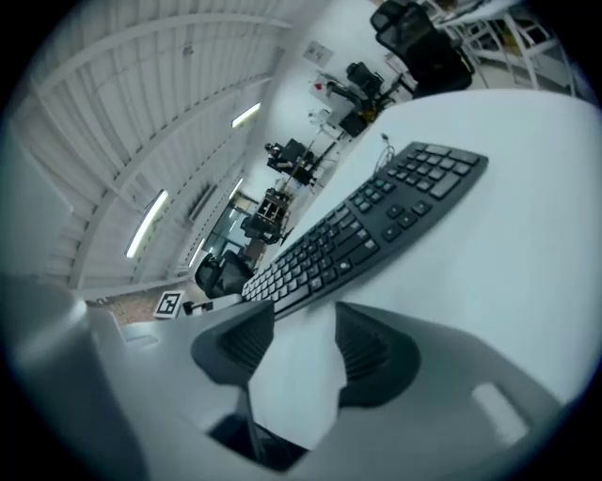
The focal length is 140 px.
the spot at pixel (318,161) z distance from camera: 15 feet.
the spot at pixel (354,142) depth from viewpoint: 9 feet.
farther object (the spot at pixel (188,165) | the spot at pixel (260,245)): The spot at pixel (260,245).
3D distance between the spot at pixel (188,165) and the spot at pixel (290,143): 8 feet.
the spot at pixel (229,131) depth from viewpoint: 11 feet.
